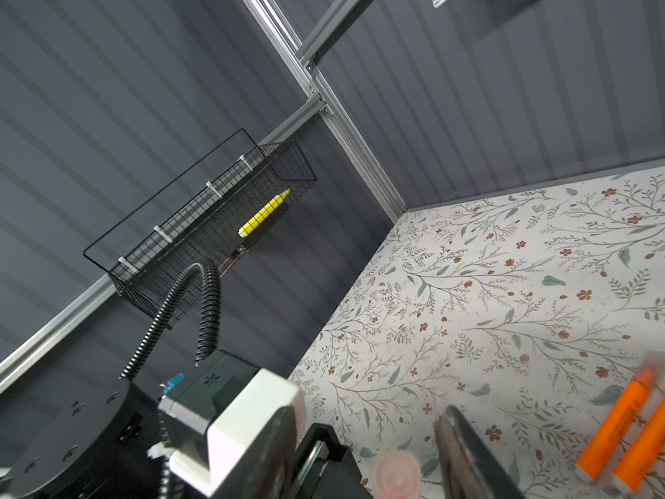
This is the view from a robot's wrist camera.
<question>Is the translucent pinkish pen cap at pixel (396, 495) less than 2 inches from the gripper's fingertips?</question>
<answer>Yes</answer>
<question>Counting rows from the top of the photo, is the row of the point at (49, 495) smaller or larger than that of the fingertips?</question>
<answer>Larger</answer>
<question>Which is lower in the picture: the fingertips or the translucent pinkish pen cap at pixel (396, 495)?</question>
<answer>The translucent pinkish pen cap at pixel (396, 495)</answer>
